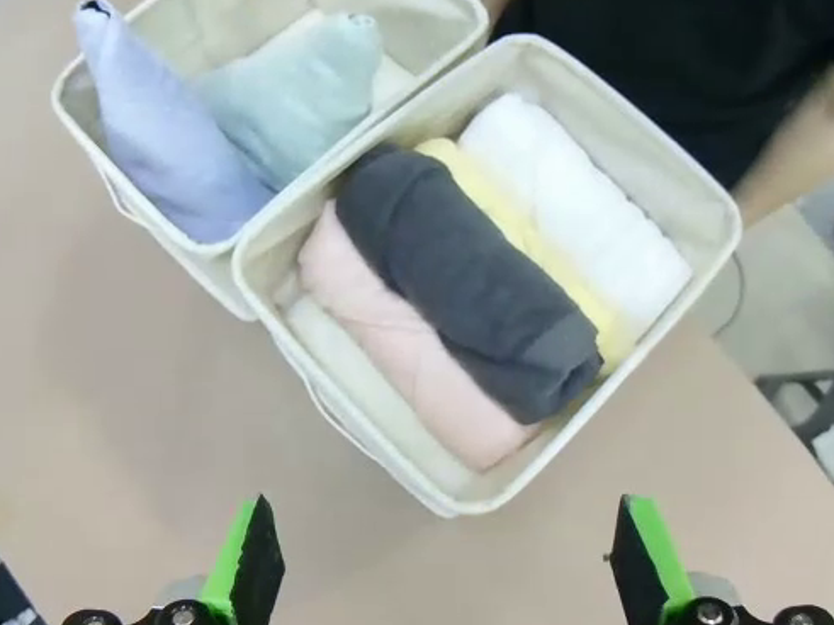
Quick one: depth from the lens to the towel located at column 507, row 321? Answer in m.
approximately 0.359 m
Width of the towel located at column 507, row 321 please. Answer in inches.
approximately 2.7 in
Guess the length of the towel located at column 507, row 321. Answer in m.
approximately 0.200 m
